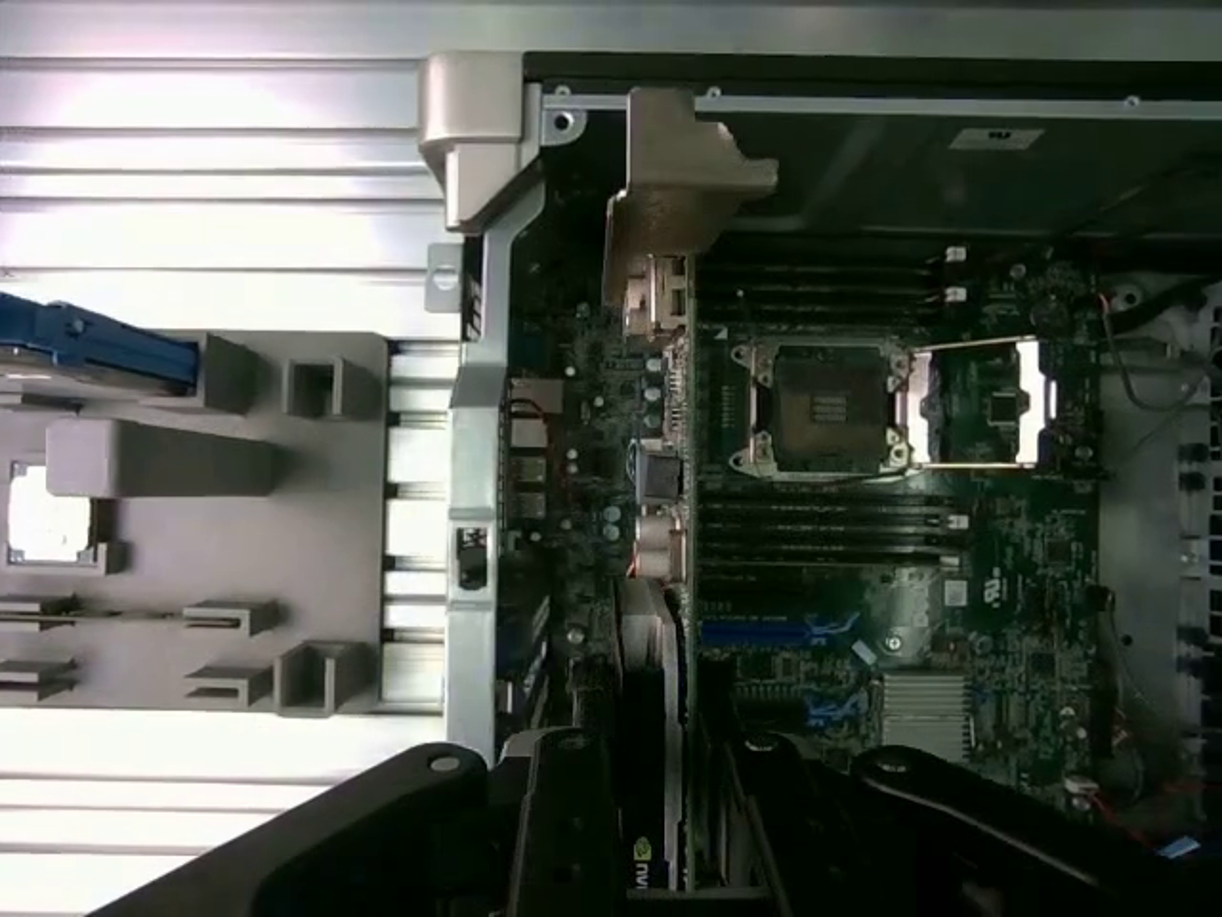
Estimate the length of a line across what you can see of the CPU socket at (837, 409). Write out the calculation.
Real size ≈ 7.6 cm
Opposite edges: (751, 409), (898, 409)
Apparent size = 898 − 751 = 147 px
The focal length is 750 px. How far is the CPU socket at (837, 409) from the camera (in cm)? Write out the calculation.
Distance from the camera = focal length × real size / apparent size = 750 × 7.6 / 147 = 38.8 cm
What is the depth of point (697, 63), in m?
0.25
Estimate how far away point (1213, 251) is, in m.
0.39
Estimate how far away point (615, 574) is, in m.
0.39
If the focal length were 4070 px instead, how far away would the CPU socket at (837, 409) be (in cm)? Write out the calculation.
Distance from the camera = focal length × real size / apparent size = 4070 × 7.6 / 147 = 210.4 cm
